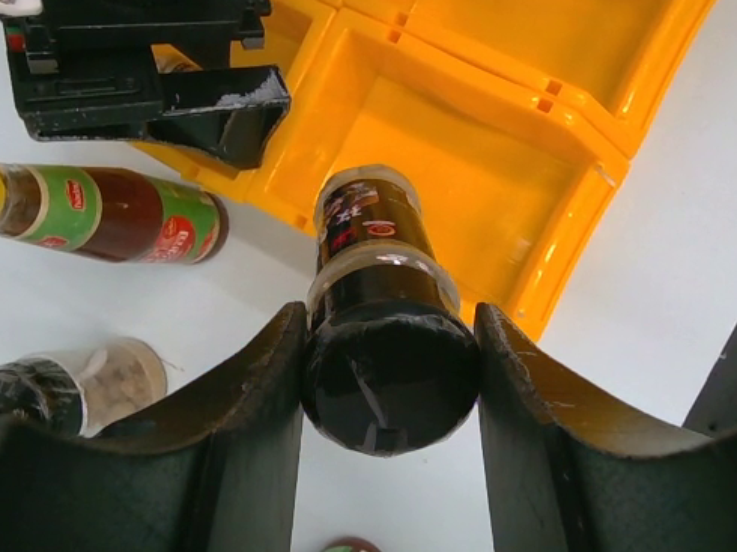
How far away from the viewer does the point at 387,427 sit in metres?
0.13

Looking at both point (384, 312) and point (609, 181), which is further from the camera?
point (609, 181)

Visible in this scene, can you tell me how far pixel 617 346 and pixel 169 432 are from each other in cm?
33.3

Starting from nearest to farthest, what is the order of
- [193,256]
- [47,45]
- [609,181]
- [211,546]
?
[211,546] → [47,45] → [609,181] → [193,256]

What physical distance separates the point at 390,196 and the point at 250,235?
0.23m

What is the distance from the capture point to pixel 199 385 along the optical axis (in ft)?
0.32

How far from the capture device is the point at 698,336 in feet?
1.13

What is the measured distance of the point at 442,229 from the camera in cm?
37.6

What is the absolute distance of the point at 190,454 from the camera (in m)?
0.06

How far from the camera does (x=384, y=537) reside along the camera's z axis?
1.279ft

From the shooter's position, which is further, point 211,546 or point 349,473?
point 349,473

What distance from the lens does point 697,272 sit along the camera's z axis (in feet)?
1.13

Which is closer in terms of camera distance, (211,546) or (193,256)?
(211,546)

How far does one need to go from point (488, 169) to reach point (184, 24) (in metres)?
0.21

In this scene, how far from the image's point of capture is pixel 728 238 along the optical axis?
340 millimetres

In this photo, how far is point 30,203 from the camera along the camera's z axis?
0.26m

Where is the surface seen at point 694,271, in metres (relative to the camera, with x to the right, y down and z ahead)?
(0.198, -0.003, 0.345)

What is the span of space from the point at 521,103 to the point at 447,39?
0.169ft

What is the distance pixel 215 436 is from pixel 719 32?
393 mm

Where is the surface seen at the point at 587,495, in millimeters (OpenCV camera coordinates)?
(22, 22, 58)

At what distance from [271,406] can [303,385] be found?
0.089ft

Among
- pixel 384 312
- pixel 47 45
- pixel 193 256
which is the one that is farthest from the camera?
pixel 193 256

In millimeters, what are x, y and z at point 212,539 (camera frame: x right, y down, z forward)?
(-17, 30, 68)
